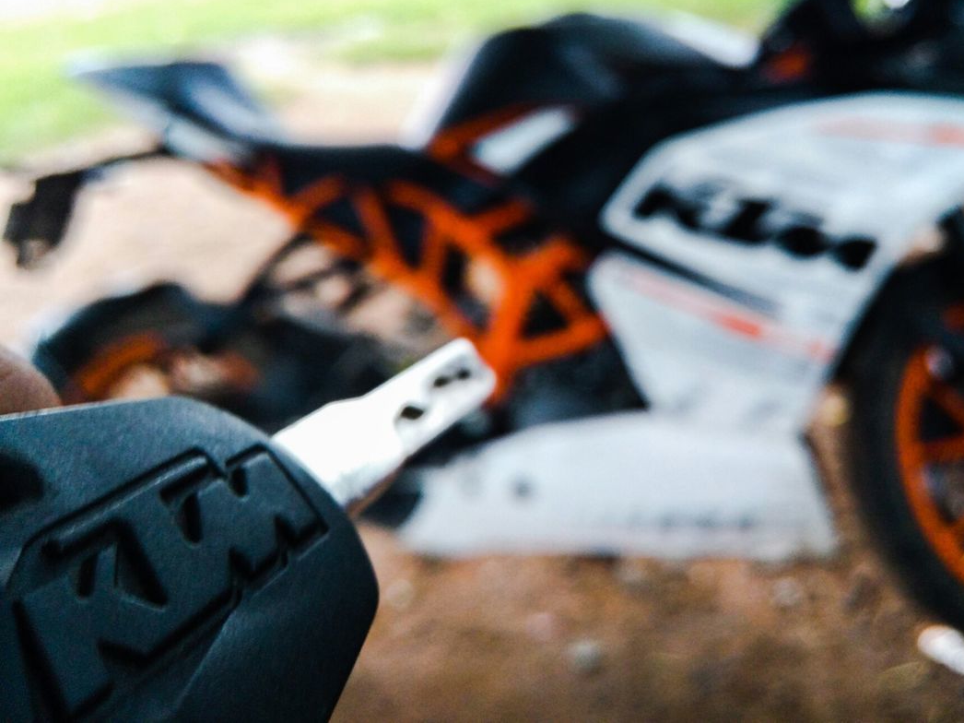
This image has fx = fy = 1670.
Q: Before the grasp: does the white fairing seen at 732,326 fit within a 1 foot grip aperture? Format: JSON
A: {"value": false}
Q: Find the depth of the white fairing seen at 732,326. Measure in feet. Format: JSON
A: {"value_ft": 8.0}
